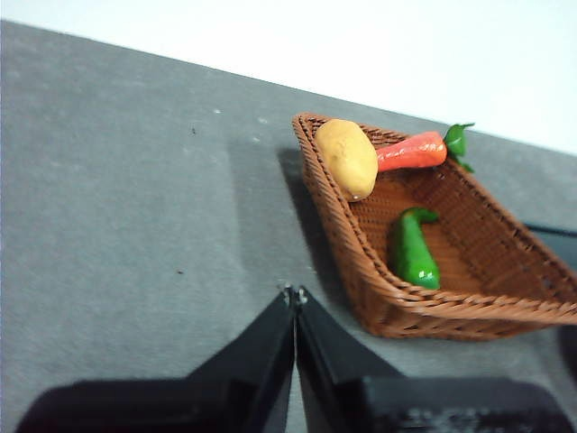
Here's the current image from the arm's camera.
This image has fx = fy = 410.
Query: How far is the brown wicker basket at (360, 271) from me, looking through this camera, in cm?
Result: roughly 25.5 centimeters
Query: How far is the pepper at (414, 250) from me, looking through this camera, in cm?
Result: roughly 32.8 centimeters
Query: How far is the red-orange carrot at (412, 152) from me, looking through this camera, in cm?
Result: roughly 45.5 centimeters
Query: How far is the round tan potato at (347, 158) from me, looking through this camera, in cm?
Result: roughly 38.7 centimeters
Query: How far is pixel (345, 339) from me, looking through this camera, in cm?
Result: roughly 9.4 centimeters
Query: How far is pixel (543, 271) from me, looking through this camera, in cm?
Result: roughly 33.6 centimeters
